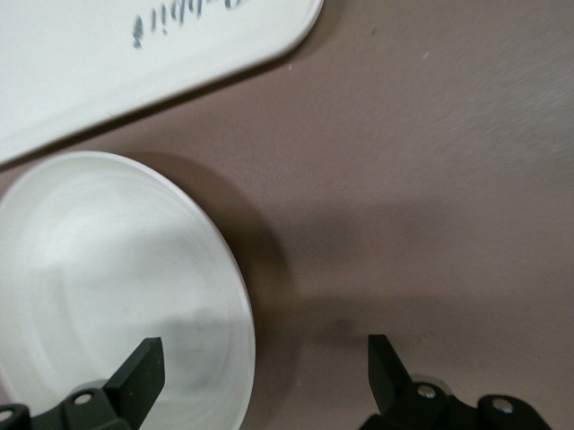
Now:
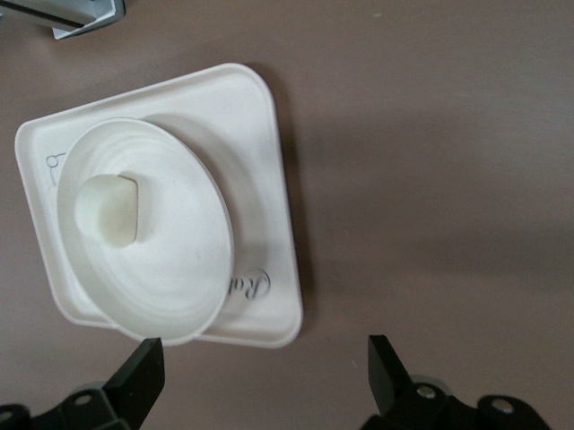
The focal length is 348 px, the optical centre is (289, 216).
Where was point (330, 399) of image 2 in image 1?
[388, 158]
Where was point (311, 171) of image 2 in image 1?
out of view
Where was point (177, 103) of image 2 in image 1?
out of view
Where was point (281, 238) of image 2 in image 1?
out of view
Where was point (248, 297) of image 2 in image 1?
[232, 7]
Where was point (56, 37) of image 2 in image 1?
out of view
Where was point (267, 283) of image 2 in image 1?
out of view
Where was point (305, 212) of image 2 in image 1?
out of view
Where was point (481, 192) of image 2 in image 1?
out of view
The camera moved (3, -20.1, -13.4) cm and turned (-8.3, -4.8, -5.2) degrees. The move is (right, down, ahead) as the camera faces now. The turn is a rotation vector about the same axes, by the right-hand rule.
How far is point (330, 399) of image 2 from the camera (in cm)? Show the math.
In image 1: (388, 158)
Lens distortion: small
Without the rotation = (388, 158) rotated by (8.3, 4.8, 5.2) degrees = (432, 113)
Shift in y = 113 - 399 = -286 px
Pixels from centre = 113 - 216 = -103 px
Depth = (focal length * move down - pixels from centre * move ahead) / shift = (348 * (-20.1) - (-103) * (-13.4)) / (-286) = (-6994.8 - 1380.2) / (-286) = -8375 / (-286) = 29.3 cm
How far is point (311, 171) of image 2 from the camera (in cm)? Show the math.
In image 1: out of view, so can't triangulate
Depth: about 25.1 cm
